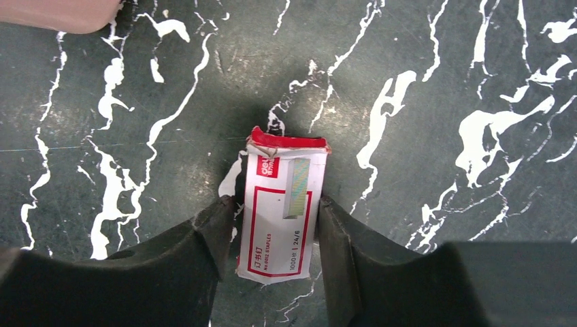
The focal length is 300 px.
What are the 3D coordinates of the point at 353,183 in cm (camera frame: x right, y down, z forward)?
(3.3, 0.9, 15.3)

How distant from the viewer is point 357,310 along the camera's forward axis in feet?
0.212

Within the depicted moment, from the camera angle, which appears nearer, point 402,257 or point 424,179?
point 402,257

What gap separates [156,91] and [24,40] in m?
0.061

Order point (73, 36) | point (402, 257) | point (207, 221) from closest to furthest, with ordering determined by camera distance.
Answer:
point (402, 257) < point (207, 221) < point (73, 36)

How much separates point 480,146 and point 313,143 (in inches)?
3.50

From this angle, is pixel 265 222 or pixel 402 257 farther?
pixel 265 222

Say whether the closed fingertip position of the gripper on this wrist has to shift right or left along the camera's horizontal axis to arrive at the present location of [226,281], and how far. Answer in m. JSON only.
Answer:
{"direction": "left", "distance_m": 0.027}

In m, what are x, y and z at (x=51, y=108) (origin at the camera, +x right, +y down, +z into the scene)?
(-0.113, -0.027, 0.139)

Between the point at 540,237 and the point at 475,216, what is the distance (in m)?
0.042

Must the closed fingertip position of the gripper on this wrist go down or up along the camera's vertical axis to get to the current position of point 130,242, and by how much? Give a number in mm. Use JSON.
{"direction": "down", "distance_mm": 23}

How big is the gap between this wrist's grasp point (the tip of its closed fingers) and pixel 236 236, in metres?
0.029

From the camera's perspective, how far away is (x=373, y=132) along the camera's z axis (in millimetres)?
148

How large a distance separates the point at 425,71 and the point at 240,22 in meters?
0.091

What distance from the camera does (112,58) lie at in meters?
0.135

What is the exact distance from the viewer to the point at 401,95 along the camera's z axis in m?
0.144

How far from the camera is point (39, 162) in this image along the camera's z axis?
0.144 meters

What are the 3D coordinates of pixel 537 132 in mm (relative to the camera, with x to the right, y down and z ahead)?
(129, -18, 151)

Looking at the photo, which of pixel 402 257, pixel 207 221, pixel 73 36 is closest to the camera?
pixel 402 257

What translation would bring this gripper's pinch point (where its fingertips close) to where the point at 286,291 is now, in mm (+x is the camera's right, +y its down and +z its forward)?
(7, 53, 17)

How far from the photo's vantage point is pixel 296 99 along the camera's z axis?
14.3cm

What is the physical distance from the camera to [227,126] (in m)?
0.144

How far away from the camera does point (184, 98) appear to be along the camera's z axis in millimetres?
141

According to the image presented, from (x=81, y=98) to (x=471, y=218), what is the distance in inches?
8.23

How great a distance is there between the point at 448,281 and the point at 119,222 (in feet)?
0.527

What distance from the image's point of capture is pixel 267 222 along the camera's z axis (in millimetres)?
142

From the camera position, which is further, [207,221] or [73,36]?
[73,36]
